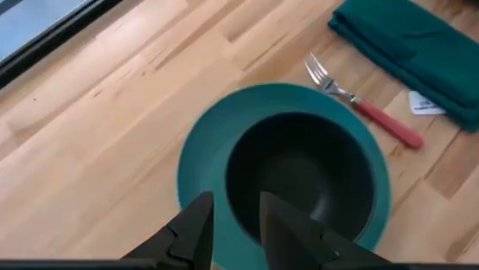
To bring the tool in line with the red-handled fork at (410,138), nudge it right.
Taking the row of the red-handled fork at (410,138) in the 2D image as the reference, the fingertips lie below it.
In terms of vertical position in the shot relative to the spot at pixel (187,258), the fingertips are further up.
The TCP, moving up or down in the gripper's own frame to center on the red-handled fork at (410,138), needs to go 0.046 meters down.
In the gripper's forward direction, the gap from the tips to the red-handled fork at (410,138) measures 0.261 meters.
